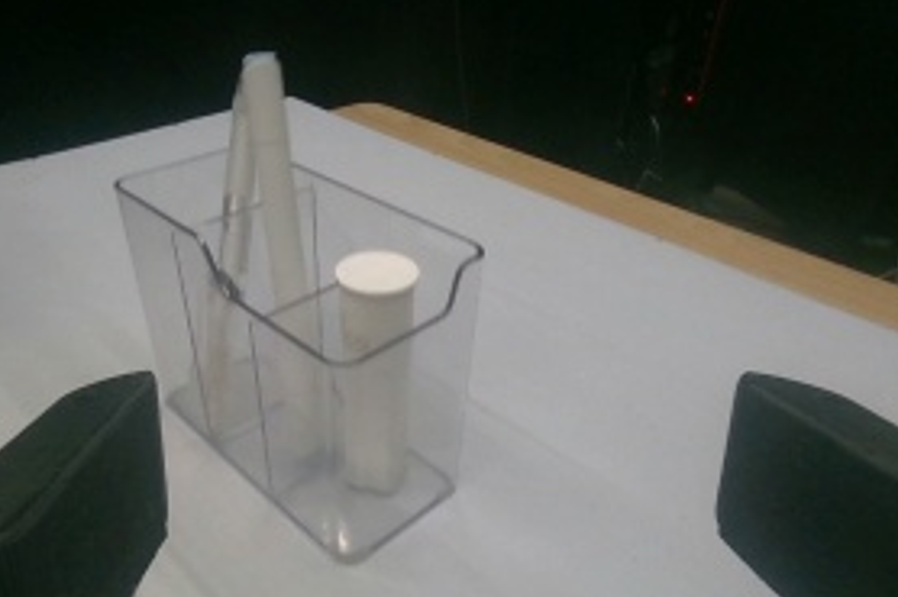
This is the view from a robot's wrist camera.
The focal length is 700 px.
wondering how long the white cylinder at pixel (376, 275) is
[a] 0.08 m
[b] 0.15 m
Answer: a
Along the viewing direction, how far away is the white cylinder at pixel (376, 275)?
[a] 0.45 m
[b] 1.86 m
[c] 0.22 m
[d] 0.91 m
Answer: c
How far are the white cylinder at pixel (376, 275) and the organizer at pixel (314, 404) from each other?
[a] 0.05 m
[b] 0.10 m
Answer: a
